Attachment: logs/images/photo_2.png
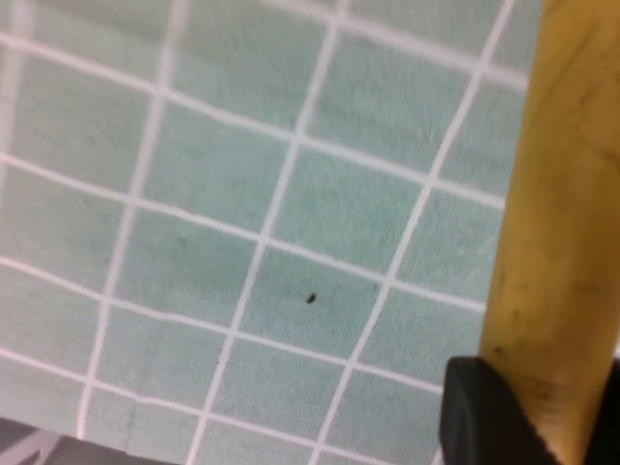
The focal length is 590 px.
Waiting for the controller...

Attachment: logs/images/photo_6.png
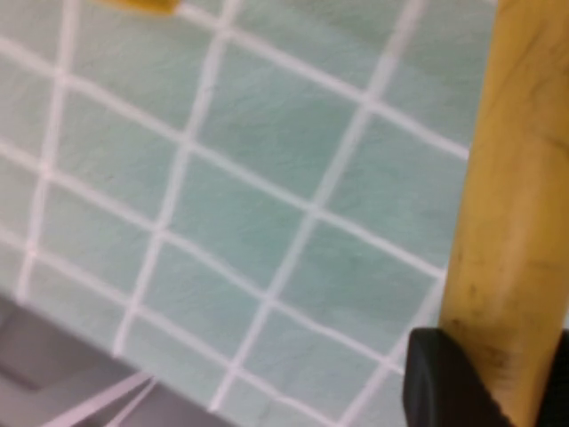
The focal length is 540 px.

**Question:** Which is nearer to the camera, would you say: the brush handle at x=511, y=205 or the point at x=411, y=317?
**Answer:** brush handle at x=511, y=205

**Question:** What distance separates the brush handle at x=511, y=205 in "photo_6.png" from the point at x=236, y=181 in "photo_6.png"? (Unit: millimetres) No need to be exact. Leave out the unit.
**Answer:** 101

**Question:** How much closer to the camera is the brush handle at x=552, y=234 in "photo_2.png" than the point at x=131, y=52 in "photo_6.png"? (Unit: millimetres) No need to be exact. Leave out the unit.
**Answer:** 70

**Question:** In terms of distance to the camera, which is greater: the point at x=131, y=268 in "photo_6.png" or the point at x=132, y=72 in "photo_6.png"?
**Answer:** point at x=131, y=268 in "photo_6.png"

